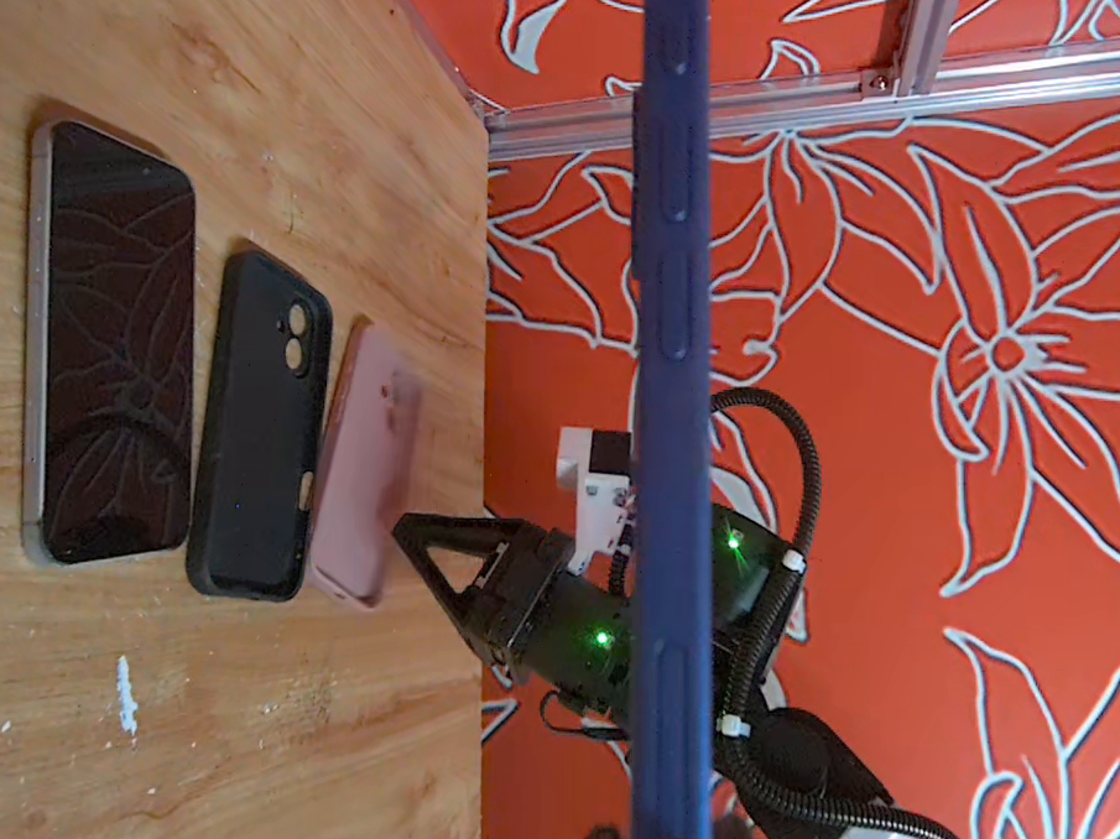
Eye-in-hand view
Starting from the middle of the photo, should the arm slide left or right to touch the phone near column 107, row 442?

left

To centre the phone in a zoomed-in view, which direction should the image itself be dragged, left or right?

right

